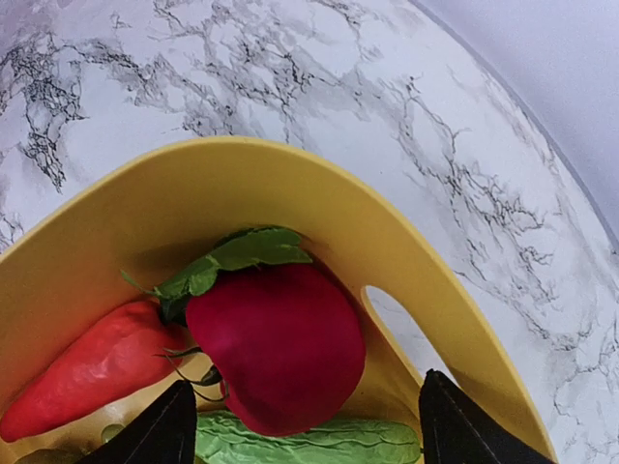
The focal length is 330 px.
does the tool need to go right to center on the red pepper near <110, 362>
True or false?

false

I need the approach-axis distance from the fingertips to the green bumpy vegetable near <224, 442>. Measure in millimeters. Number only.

15

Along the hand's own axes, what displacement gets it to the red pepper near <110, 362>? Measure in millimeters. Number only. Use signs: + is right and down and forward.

-90, 26, 29

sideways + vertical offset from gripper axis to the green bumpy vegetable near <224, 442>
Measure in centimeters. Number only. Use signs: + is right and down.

-3.8, 6.3

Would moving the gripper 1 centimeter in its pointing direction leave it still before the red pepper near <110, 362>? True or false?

true

